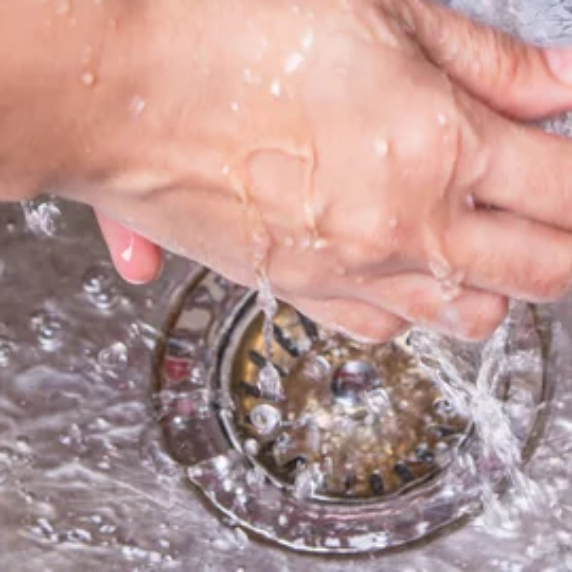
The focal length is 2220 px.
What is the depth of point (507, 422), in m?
0.636
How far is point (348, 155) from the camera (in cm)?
49.3
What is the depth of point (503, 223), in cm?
51.8
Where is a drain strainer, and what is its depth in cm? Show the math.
Position in the image: (337, 422)
Edges: (155, 392), (532, 448)
Span in the image = √((532 − 155)² + (448 − 392)²) = 381 px
Physical span ≈ 11.0 cm
Distance from the camera = focal length × physical span / span in the image = 2220 × 11.0 / 381 = 64.1 cm
